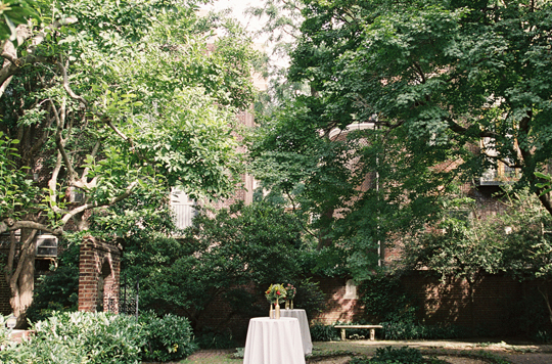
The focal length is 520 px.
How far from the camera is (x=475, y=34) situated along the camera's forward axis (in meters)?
10.4

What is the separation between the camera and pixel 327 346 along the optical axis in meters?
15.7

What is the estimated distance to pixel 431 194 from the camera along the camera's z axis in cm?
1366

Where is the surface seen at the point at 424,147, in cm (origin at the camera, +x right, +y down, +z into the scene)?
(327, -75, 1130)

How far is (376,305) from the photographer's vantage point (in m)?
18.5

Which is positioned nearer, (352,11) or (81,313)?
(81,313)

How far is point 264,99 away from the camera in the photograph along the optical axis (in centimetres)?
2776

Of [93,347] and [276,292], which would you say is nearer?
[93,347]

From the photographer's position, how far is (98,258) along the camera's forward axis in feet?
35.5

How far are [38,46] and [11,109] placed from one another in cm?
730

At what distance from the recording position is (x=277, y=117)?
13820 millimetres

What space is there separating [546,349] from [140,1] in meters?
13.3

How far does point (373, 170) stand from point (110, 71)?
6.62 meters

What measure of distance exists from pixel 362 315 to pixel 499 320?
16.2 ft

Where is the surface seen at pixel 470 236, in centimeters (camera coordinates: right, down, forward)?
(649, 182, 1690)

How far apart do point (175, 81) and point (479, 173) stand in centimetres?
718

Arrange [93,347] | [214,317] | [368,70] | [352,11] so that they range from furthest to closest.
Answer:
[214,317]
[352,11]
[368,70]
[93,347]

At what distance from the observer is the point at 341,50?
13874 millimetres

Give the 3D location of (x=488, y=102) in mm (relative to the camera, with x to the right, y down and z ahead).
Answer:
(5185, -1932, 12560)

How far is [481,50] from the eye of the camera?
32.5 ft

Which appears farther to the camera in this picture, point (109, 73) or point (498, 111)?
point (498, 111)

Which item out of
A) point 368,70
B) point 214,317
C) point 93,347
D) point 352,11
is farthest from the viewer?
point 214,317

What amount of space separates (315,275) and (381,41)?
34.3 feet
